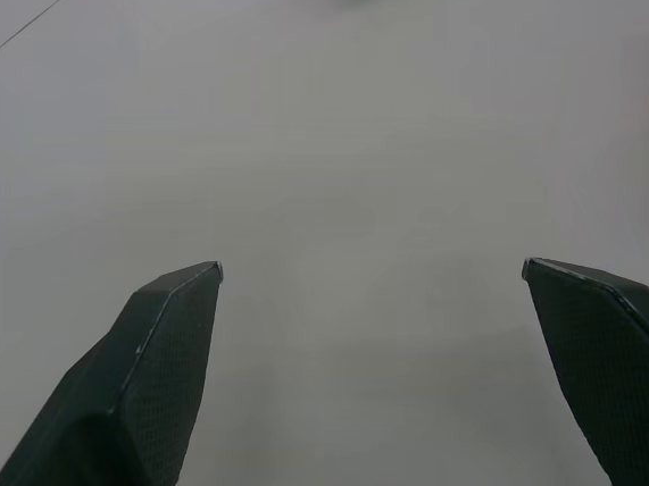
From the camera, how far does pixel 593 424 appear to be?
0.245ft

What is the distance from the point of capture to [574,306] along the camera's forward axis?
81mm

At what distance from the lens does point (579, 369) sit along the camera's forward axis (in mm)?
79

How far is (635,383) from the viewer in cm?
6.5

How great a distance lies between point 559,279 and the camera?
85mm

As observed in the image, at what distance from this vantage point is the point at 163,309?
0.07 m

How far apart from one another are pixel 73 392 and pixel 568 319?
82 millimetres

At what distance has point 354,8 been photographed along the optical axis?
18.9 cm

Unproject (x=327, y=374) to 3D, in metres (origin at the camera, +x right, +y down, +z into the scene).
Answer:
(0.001, 0.032, 0.111)

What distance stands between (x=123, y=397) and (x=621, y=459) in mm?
73

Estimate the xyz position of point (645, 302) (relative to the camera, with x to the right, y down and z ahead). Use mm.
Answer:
(50, 9, 69)

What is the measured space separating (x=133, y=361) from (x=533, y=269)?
7.9 centimetres

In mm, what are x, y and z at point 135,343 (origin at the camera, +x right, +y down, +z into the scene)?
(-26, 14, 63)

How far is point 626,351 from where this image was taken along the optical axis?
6.7 cm

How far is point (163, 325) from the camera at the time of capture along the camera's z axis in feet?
0.22

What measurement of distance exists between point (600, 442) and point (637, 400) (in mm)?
12
